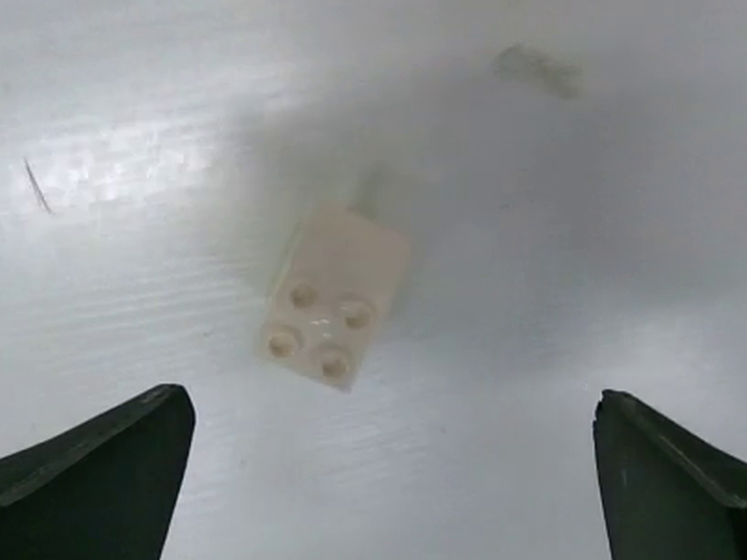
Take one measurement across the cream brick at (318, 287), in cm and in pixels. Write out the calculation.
Real size ≈ 3.2 cm
Edge pixels: (282, 269), (382, 319)
Size in the image = √((382 - 282)² + (319 - 269)²) = 112 px
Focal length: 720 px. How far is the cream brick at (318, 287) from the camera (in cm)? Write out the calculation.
Distance from the camera = focal length × real size / size in the image = 720 × 3.2 / 112 = 20.6 cm
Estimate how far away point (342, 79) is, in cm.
24.1
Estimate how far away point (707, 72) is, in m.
0.251
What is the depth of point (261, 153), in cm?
24.6
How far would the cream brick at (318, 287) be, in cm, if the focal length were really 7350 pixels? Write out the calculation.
Distance from the camera = focal length × real size / size in the image = 7350 × 3.2 / 112 = 210.0 cm
